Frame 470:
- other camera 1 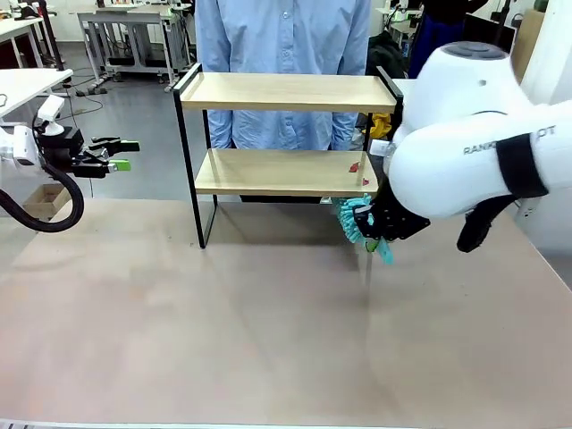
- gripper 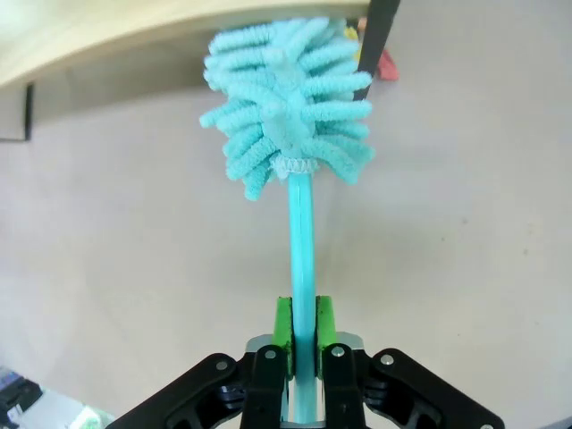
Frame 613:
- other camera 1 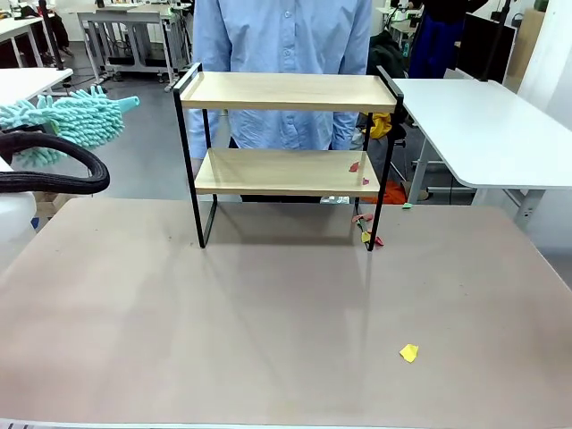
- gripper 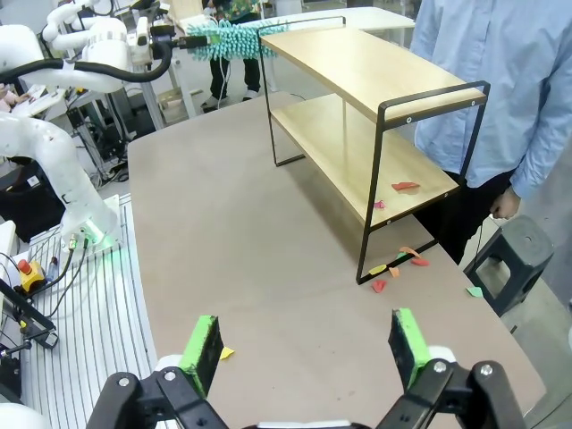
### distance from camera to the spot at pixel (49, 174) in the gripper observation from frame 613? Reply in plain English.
The spot at pixel (49, 174) in the gripper observation from frame 613 is at a depth of 26.3 inches.

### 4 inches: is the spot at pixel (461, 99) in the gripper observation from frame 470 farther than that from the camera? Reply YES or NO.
YES.

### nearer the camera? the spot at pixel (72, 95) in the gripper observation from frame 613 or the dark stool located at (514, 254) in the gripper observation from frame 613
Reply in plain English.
Of the spot at pixel (72, 95) in the gripper observation from frame 613 and the dark stool located at (514, 254) in the gripper observation from frame 613, the camera is closer to the dark stool located at (514, 254) in the gripper observation from frame 613.

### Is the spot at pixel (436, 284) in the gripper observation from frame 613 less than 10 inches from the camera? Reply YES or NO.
NO.

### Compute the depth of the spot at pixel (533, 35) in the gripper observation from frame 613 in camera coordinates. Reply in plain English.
The depth of the spot at pixel (533, 35) in the gripper observation from frame 613 is 16.3 inches.

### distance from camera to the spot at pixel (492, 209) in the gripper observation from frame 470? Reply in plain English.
The spot at pixel (492, 209) in the gripper observation from frame 470 has a depth from the camera of 10.0 inches.

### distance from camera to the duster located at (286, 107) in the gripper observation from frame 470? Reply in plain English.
Relative to the camera, the duster located at (286, 107) in the gripper observation from frame 470 sits at a depth of 4.4 inches.

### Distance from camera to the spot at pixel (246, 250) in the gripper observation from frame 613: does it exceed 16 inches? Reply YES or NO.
YES.

